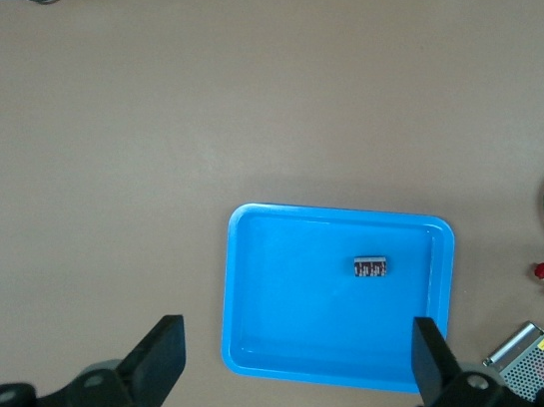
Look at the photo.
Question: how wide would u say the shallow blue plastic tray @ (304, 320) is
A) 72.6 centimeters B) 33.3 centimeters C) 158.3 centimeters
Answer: B

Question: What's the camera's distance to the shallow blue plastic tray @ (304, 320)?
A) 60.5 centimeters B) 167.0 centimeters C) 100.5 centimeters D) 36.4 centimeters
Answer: A

